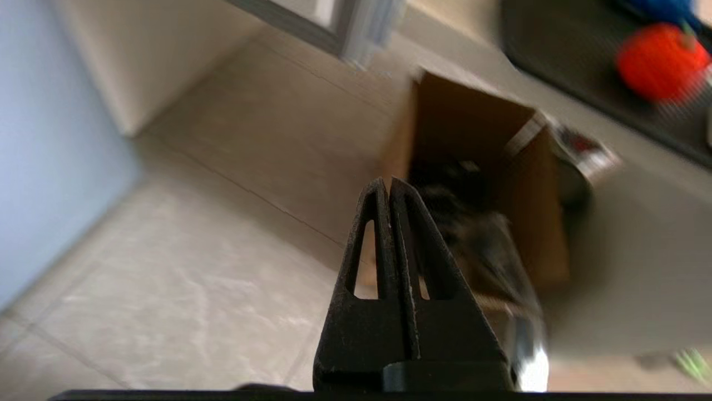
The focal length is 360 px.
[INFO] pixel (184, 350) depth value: 0.917 m
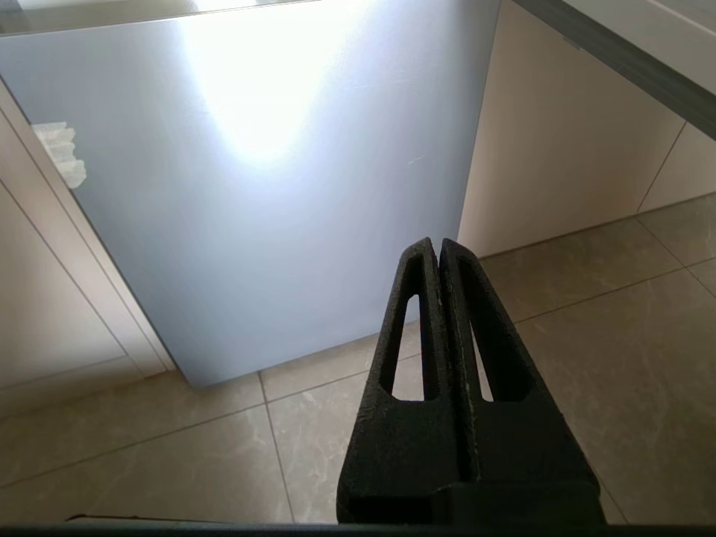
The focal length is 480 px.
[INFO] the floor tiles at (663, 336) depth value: 1.172 m
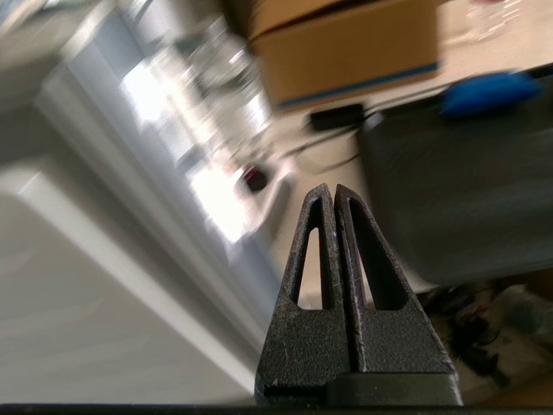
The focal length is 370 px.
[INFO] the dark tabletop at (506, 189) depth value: 0.393 m
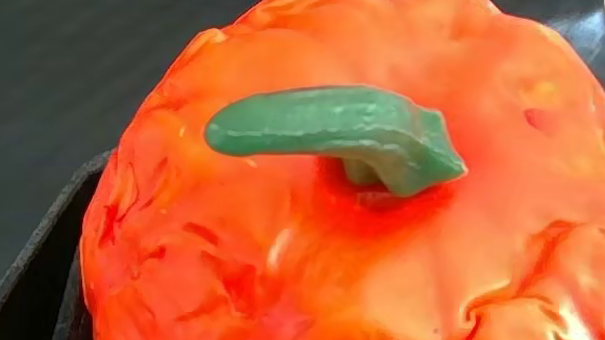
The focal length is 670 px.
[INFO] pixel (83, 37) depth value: 0.222 m
